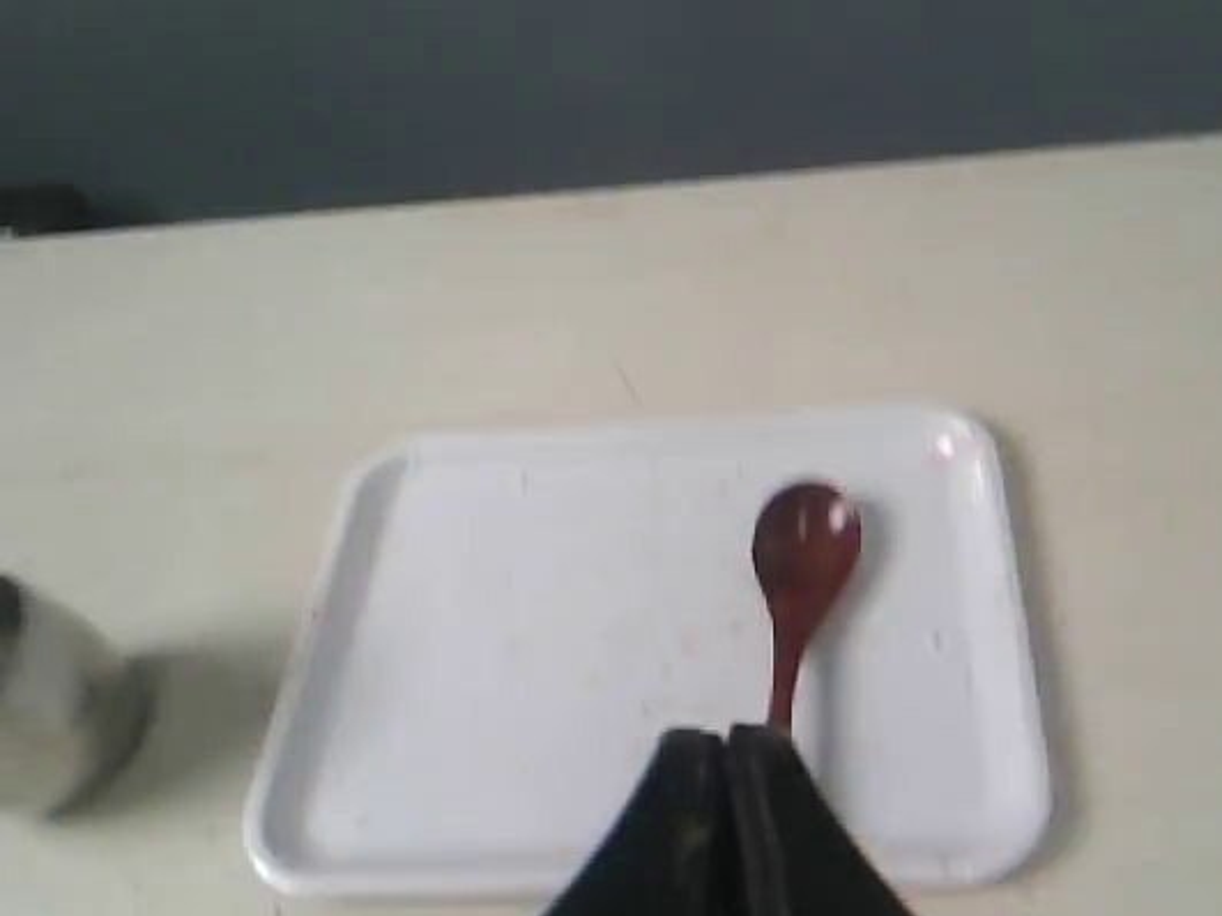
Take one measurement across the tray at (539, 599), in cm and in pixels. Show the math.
Real size ~ 26.3 cm
Opposite edges: (296, 659), (1026, 645)
Apparent size = sqrt((1026 - 296)**2 + (659 - 645)**2) = 730 px
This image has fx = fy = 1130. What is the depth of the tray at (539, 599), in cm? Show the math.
Distance from the camera = focal length * real size / apparent size = 1130 * 26.3 / 730 = 40.7 cm
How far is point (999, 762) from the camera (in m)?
0.368
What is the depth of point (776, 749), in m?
0.109
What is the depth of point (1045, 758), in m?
0.363
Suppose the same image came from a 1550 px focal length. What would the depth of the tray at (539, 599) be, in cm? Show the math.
Distance from the camera = focal length * real size / apparent size = 1550 * 26.3 / 730 = 55.8 cm
